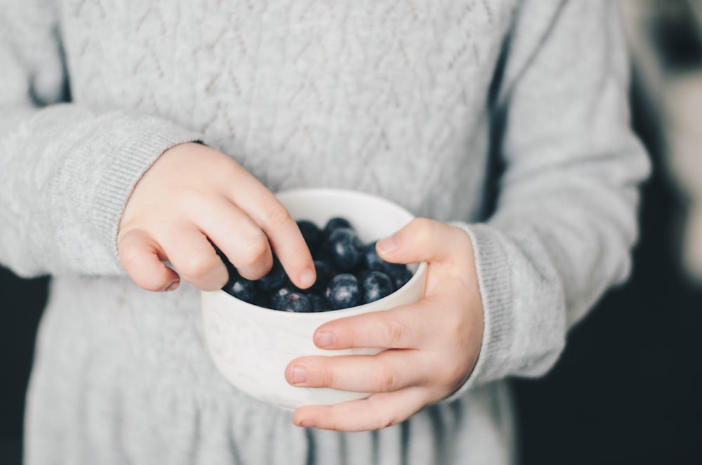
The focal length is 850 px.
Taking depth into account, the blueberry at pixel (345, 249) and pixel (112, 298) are 0.125 meters apart.
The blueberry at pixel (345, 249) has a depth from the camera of 0.369 meters.
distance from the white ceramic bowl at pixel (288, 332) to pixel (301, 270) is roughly 0.028 meters
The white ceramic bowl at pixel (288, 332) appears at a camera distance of 0.326 meters.
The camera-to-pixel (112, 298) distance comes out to 0.414 meters.
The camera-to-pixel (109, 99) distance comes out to 0.398 meters.
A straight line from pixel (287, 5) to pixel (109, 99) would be 0.095 meters long.
